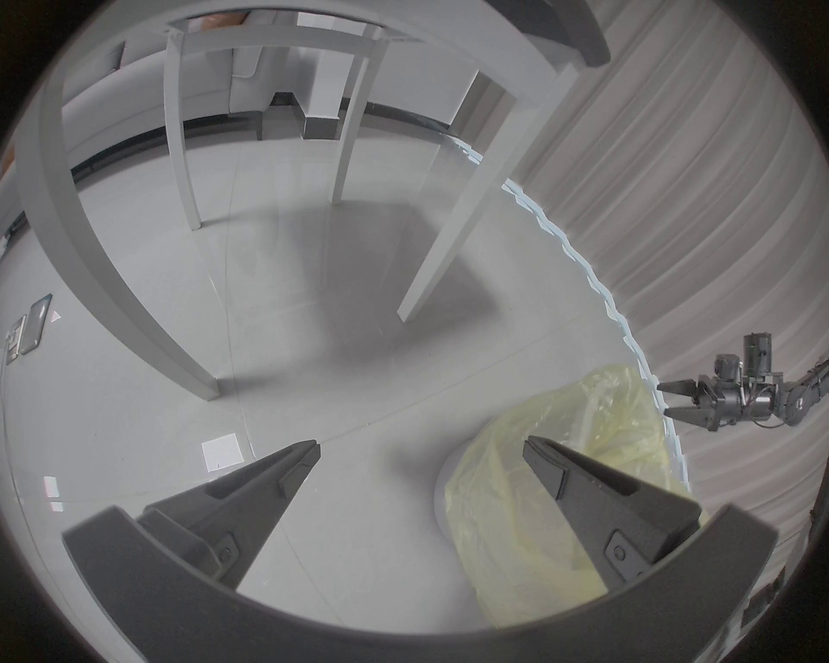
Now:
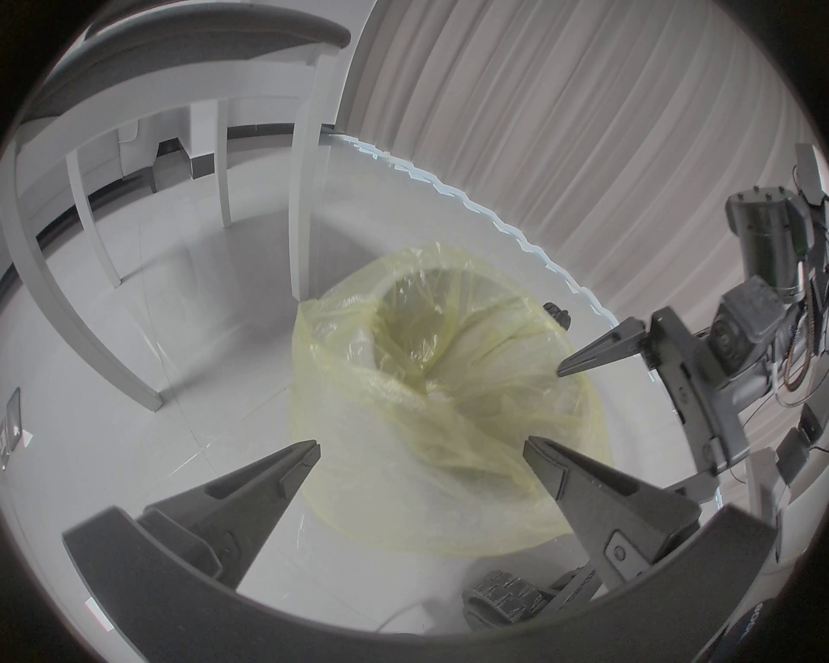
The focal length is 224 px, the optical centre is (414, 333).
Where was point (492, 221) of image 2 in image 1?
[586, 274]
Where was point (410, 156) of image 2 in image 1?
[521, 181]
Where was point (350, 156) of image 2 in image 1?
[458, 161]
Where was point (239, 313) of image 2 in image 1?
[333, 314]
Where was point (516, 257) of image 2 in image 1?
[603, 322]
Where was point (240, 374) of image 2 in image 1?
[321, 390]
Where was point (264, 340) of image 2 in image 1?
[356, 357]
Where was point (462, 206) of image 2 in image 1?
[560, 248]
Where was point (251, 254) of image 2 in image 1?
[355, 245]
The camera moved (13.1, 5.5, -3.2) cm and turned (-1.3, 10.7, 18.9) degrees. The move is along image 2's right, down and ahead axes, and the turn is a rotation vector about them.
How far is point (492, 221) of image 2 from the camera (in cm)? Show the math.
In image 1: (586, 274)
Lens distortion: too large to triangulate
Depth ≈ 120.8 cm
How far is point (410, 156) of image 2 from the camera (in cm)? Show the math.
In image 1: (521, 181)
Lens distortion: too large to triangulate
Depth ≈ 128.3 cm
